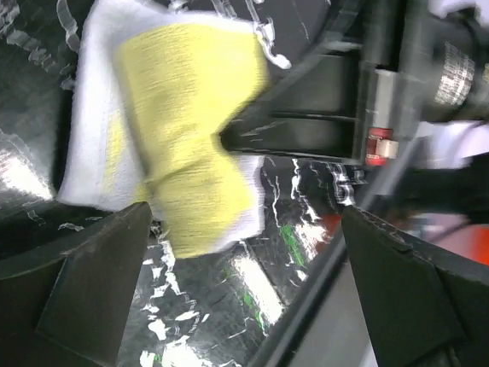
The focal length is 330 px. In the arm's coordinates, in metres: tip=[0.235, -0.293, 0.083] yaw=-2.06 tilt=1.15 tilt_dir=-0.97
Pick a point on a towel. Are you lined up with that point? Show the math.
Towel: at (153, 101)
Where the gripper would land if lowered vertically: (194, 212)
Error right in the image ≈ -0.026 m
Error up in the image ≈ 0.055 m
Image right, in the arm's axes = (cos(yaw), sin(yaw)) = (cos(-2.06), sin(-2.06)) = (-0.470, -0.883)
Image up, in the arm's axes = (-sin(yaw), cos(yaw)) = (0.883, -0.470)
Move = error right × image right + error up × image up = -0.026 × (-0.470, -0.883) + 0.055 × (0.883, -0.470) = (0.061, -0.003) m
New position = tip + move = (0.235, -0.293) + (0.061, -0.003) = (0.296, -0.296) m
Distance to move = √(0.061² + (-0.003)²) = 0.061 m
Lined up (within 0.02 m)? 0.061 ≥ 0.02, so no
